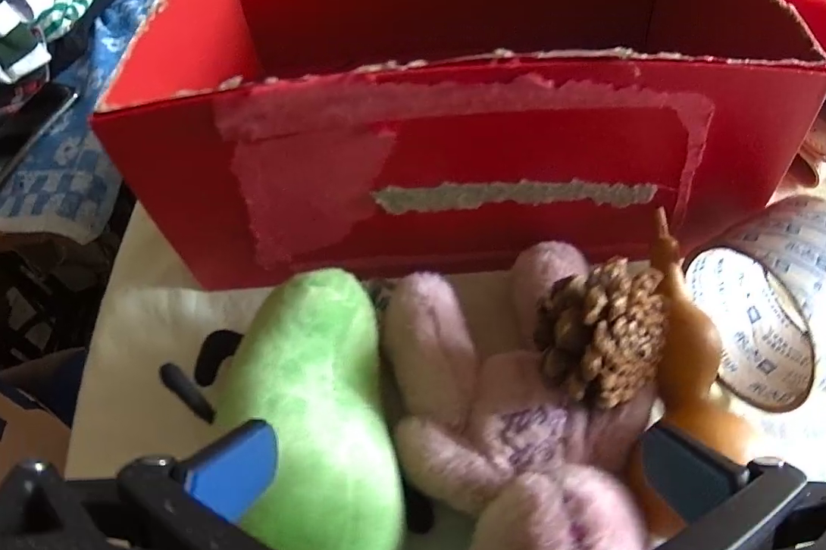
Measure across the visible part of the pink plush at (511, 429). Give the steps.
Real size ≈ 9.8 cm
Endpoints: (399, 457), (652, 396)
Size in pixels = √((652 - 399)² + (457 - 396)²) = 260 px
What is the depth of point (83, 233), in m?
0.35
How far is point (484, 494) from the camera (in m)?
0.19
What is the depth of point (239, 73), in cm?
32.0
